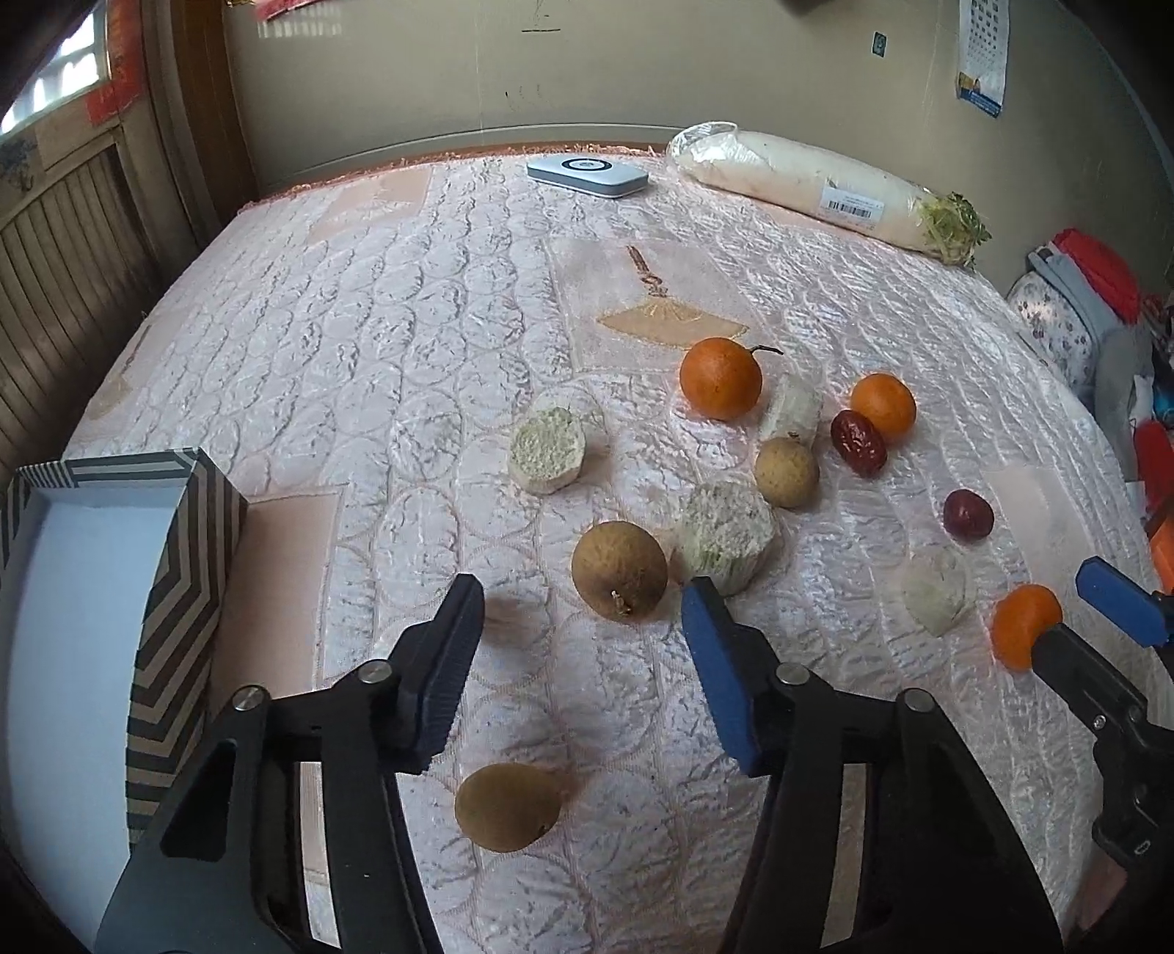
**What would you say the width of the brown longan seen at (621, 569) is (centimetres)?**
About 2.8cm, judging by the image.

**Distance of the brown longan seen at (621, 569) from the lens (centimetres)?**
I'd estimate 11.5cm.

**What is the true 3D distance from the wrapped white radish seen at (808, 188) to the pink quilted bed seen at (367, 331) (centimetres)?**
Looks like 35.7cm.

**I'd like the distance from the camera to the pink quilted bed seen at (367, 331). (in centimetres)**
20.4cm or so.

